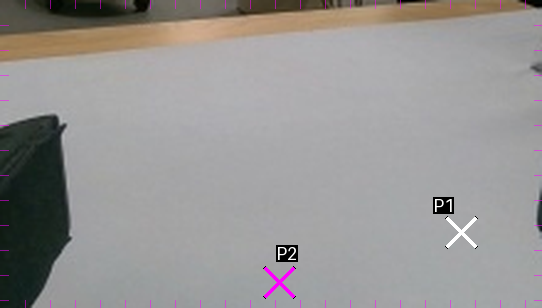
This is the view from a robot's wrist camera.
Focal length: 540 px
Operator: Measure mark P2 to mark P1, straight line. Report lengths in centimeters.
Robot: Approximately 10.2 centimetres.
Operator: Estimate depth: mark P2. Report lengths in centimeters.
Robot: Approximately 23.3 centimetres.
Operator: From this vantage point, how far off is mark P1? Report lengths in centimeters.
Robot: Approximately 27.5 centimetres.
